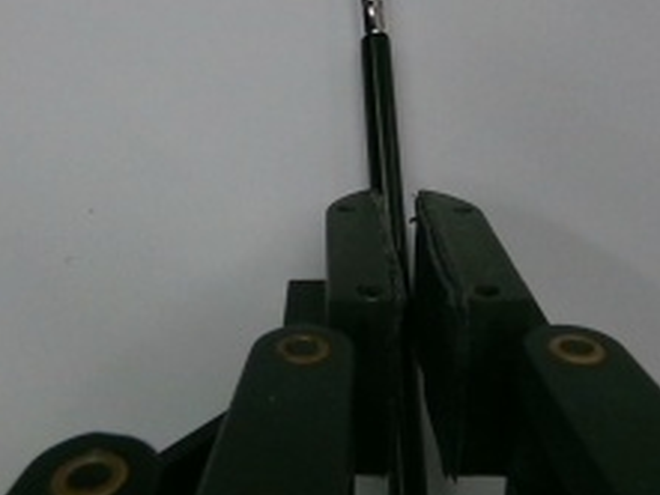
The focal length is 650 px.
Ranking pixel 536,389 and pixel 464,64 by depth, the farther comes out as pixel 464,64.
Between pixel 425,231 and pixel 506,216, the one lying at greater depth is pixel 506,216.
Pixel 106,359 lies at roughly 11.3 cm from the camera.
The camera sees pixel 55,284 at a depth of 11.7 cm.
Seen from the camera, pixel 165,266 lies at a depth of 11.7 cm.
